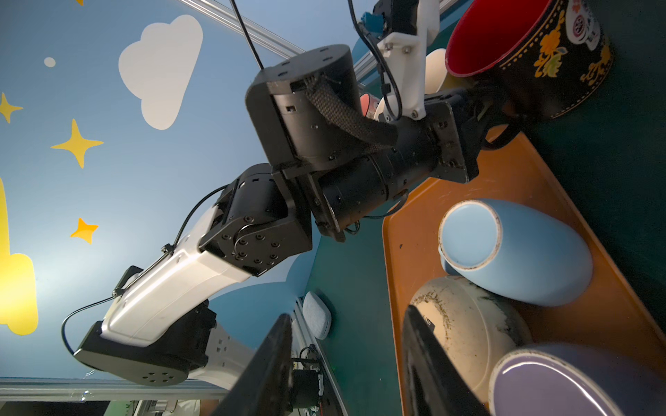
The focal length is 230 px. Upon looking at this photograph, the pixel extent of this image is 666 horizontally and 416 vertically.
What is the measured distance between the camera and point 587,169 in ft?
0.720

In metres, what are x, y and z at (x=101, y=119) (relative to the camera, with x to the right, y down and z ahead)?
(-0.607, -0.168, 0.606)

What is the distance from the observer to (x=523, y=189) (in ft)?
0.862

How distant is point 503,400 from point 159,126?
0.835 metres

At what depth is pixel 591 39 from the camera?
0.205 m

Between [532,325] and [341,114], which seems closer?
[341,114]

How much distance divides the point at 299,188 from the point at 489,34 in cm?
28.6

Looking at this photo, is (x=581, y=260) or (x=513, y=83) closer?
(x=581, y=260)

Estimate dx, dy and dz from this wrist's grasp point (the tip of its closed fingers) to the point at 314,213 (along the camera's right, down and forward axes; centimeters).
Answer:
(-1.5, -3.3, 8.9)

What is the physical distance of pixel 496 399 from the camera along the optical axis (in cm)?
16.1

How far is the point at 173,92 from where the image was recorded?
25.86 inches

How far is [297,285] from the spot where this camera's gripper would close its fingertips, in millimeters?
783

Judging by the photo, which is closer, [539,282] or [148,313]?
[539,282]

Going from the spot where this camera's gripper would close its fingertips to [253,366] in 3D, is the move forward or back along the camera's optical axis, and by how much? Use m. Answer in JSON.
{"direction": "back", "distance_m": 0.028}

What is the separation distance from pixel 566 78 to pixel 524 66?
4.7 centimetres

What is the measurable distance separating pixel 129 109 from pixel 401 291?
2.583 ft

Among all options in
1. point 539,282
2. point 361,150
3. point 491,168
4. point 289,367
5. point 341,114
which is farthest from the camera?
point 491,168

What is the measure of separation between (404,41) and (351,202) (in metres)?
0.117

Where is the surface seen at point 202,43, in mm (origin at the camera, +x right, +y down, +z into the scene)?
(-381, -393, 670)

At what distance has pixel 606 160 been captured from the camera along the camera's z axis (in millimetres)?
210

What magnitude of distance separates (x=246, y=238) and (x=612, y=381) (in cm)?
23.4

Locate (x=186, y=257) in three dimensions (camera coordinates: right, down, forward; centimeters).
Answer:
(-13.1, 5.6, 20.6)

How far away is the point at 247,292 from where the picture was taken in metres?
0.765

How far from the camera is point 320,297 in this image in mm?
660

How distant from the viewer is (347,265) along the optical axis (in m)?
0.573

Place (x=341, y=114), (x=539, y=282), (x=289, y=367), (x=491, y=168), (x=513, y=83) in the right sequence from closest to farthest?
(x=289, y=367), (x=341, y=114), (x=539, y=282), (x=513, y=83), (x=491, y=168)

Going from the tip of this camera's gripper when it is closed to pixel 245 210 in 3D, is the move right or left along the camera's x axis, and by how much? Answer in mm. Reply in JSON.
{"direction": "left", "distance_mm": 67}
